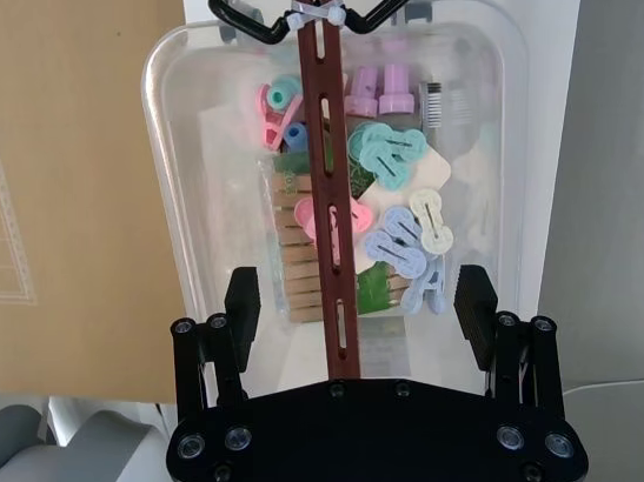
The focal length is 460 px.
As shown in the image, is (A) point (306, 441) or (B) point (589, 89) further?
(B) point (589, 89)

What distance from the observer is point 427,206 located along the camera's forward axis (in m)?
0.37

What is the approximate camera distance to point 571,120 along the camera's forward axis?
0.90 meters

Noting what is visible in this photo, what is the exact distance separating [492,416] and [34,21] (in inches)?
19.30

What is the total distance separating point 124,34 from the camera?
410 millimetres

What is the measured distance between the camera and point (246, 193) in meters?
0.40

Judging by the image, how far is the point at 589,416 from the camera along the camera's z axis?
111.2cm

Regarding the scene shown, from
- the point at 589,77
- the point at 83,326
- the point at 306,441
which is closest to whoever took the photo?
the point at 306,441

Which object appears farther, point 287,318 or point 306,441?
point 287,318

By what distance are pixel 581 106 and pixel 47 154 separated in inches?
35.70

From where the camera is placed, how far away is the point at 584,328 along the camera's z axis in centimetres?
103.9

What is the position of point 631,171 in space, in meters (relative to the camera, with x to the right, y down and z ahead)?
(0.624, -0.141, 0.915)

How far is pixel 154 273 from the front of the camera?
0.49 meters

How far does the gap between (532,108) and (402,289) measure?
0.583 ft

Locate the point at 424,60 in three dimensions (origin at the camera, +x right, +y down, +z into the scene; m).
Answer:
(0.078, -0.138, 0.348)

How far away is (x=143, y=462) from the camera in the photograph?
1.892ft

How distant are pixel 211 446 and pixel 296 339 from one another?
0.31m

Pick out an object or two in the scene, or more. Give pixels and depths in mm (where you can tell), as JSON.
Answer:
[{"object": "basket", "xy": [165, 185], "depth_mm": 259}, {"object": "handle", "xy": [386, 5]}]
